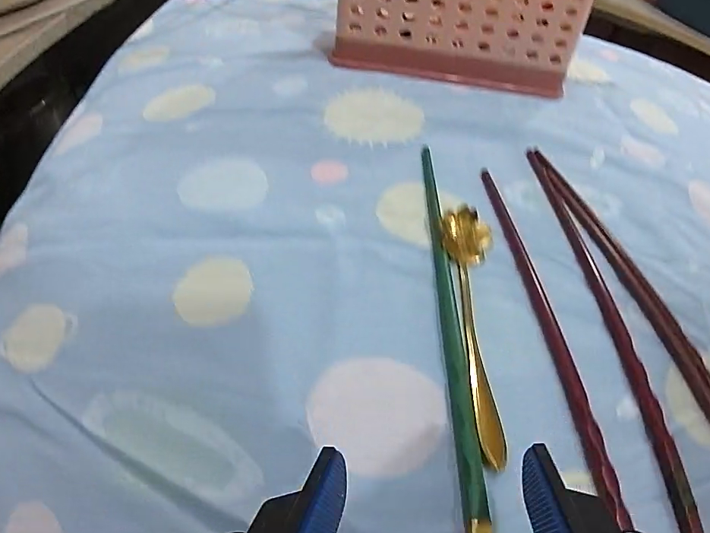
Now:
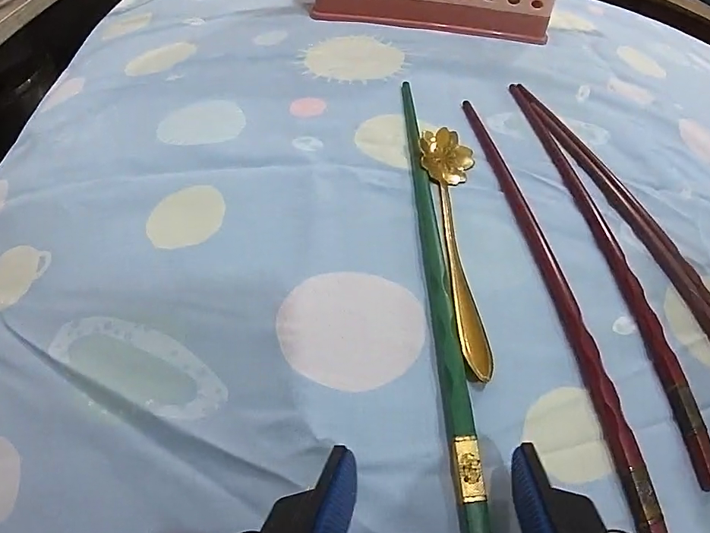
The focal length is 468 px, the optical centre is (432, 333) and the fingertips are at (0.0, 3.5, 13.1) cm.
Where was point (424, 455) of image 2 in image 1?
out of view
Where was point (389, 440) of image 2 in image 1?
[410, 521]
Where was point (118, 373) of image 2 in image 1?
[156, 451]
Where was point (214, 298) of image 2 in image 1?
[245, 380]
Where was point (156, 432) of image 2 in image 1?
[195, 510]
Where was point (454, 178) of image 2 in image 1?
[473, 259]
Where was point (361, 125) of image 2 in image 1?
[382, 196]
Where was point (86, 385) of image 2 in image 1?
[123, 460]
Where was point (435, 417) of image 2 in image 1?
[453, 502]
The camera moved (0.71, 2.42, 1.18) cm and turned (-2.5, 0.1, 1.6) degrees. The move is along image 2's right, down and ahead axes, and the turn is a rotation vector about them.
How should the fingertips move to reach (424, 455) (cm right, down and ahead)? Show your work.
In image 1: out of view, so can't triangulate
Depth by eye ≈ 13.3 cm
Right of the camera = (x - centre x) · depth / focal length = (424 - 432) · 13.3 / 468 = -0.2 cm
Down from the camera = (y - centre y) · depth / focal length = (455 - 333) · 13.3 / 468 = 3.5 cm
Offset = (right, down, depth) - fingertips = (-0.2, 3.5, 13.3) - (0.0, 3.5, 13.1) = (-0.2, 0.0, 0.2) cm
Between the fingers? yes
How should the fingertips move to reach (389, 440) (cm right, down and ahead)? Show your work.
In image 1: (410, 521)
Lens distortion: too large to triangulate
Depth by eye ≈ 13.3 cm
Right of the camera = (x - centre x) · depth / focal length = (389 - 432) · 13.3 / 468 = -1.2 cm
Down from the camera = (y - centre y) · depth / focal length = (440 - 333) · 13.3 / 468 = 3.0 cm
Offset = (right, down, depth) - fingertips = (-1.2, 3.0, 13.3) - (0.0, 3.5, 13.1) = (-1.2, -0.5, 0.2) cm
Between the fingers? yes
